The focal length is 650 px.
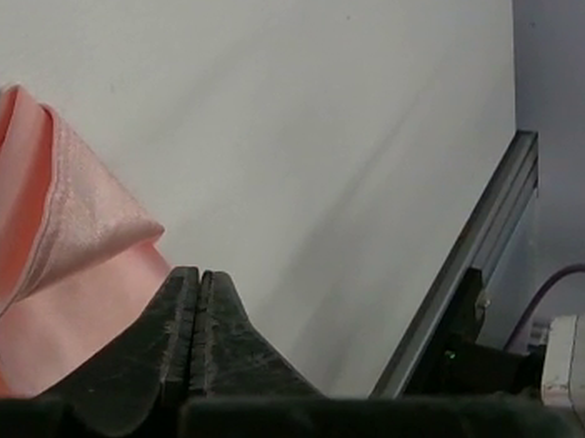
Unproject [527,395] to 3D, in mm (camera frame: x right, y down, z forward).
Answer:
(165, 125, 481)

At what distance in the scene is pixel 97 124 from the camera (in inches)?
8.10

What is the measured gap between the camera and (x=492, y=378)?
50.4 centimetres

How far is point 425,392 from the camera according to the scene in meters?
0.51

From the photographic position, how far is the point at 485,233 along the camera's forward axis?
622 millimetres

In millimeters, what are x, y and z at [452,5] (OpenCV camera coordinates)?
(111, -150, 467)

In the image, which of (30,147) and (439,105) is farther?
(439,105)

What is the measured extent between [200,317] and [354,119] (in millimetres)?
268

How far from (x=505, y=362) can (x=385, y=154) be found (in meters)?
0.21

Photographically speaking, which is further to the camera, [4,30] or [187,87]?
[187,87]

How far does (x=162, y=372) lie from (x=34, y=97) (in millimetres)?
127

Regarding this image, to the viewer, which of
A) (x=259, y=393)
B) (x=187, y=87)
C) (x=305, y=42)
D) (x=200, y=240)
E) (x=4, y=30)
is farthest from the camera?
(x=305, y=42)

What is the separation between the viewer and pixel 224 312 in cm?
11.1

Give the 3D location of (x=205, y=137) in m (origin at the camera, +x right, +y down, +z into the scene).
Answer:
(-0.034, -0.032, 0.255)

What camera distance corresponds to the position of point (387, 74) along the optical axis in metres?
0.39

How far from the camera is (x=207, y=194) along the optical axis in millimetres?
262

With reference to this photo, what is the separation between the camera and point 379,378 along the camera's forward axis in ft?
1.50

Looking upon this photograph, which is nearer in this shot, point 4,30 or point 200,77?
point 4,30

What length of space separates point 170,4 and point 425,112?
0.861 ft

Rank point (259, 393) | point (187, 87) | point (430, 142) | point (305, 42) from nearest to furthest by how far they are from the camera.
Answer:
point (259, 393), point (187, 87), point (305, 42), point (430, 142)

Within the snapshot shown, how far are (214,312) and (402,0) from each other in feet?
1.08

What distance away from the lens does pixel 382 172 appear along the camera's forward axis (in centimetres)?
40.7

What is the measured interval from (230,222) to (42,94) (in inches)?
4.37
